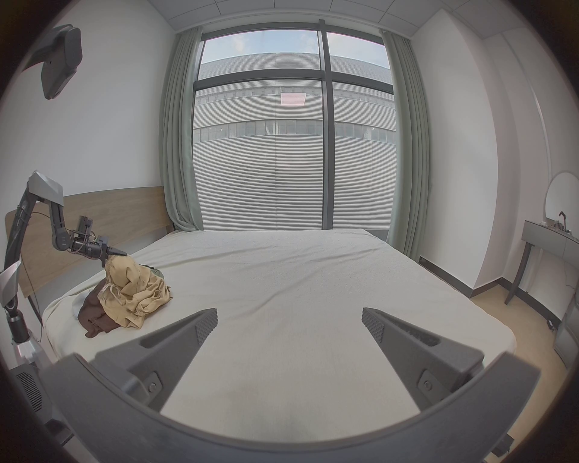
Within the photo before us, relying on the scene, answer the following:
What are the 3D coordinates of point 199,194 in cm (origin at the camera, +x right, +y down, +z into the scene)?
(-92.4, -39.0, 146.0)

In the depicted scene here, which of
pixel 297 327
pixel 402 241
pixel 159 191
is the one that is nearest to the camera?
pixel 297 327

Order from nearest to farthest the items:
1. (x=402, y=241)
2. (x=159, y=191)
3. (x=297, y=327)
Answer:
(x=297, y=327), (x=159, y=191), (x=402, y=241)

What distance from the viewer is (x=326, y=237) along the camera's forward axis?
1240 mm

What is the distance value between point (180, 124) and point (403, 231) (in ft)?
8.021

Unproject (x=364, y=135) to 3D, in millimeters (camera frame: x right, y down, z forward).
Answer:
(739, -950, 1301)

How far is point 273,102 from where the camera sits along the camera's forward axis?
1270 millimetres

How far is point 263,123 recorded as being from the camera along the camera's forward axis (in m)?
1.322

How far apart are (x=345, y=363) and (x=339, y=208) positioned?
1.349 m

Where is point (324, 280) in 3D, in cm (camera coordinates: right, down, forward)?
(15.0, 20.7, 65.4)

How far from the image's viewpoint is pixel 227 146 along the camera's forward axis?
135.8 cm

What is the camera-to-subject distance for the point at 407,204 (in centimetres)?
132.0

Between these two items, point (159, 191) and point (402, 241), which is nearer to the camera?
point (159, 191)

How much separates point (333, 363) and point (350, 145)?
1.618m

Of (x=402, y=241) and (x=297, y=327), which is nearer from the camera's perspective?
(x=297, y=327)

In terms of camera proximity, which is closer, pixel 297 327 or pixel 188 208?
pixel 297 327

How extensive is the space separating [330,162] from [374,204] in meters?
0.624

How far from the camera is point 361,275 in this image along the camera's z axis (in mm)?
676

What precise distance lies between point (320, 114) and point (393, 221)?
51.62 inches

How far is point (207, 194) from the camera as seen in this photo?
1469mm

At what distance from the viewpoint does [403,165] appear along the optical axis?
1.237 metres

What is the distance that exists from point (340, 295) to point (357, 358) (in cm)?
26.2

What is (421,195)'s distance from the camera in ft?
4.205
